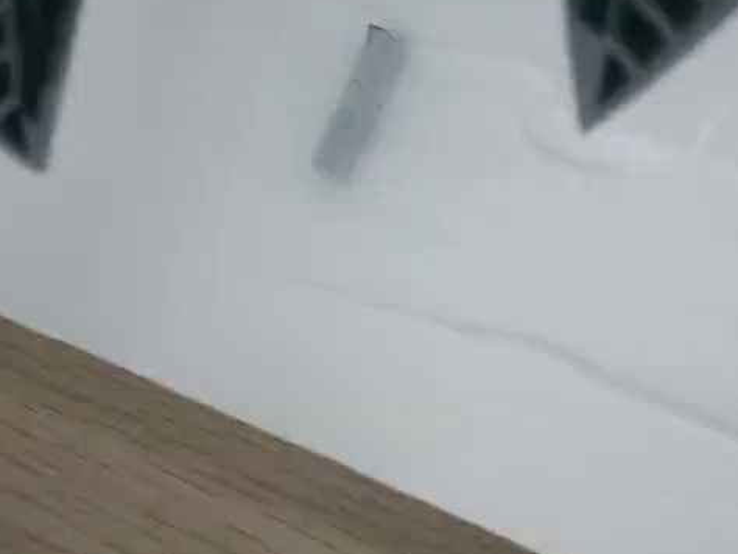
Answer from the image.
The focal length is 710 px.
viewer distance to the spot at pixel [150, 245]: 22.8cm
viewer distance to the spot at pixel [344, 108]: 22.4cm
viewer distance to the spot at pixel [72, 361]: 23.0cm
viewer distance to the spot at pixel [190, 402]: 23.2cm
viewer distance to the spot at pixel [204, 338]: 23.0cm
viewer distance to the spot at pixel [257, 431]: 23.2cm
